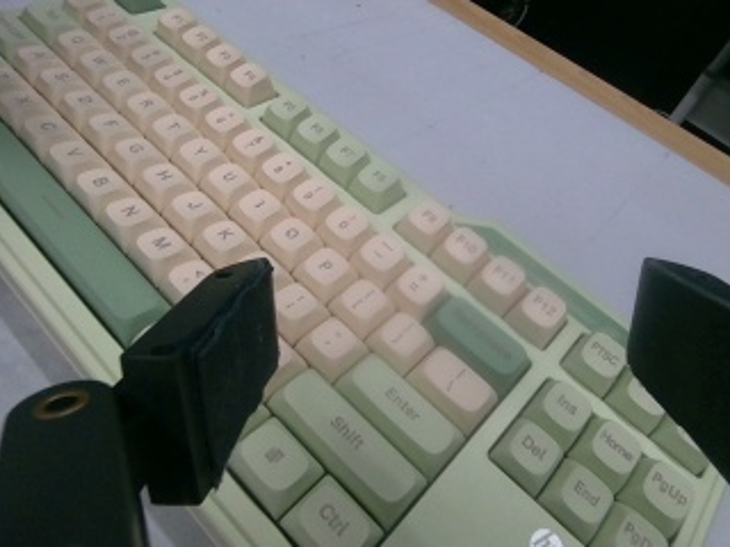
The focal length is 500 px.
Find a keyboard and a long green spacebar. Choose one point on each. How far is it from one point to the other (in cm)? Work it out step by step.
Keyboard: at (459, 427), depth ~ 15.7 cm
Long green spacebar: at (124, 301), depth ~ 15.4 cm
Gap in the image plane ~ 11.2 cm
Depth gap = 15.7 - 15.4 = 0.3 cm
Total distance = sqrt(gap in the image plane**2 + depth gap**2) = sqrt(11.2**2 + 0.3**2) = 11.2 cm
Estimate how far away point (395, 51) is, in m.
0.365
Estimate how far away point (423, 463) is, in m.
0.146
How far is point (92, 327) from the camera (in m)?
0.154
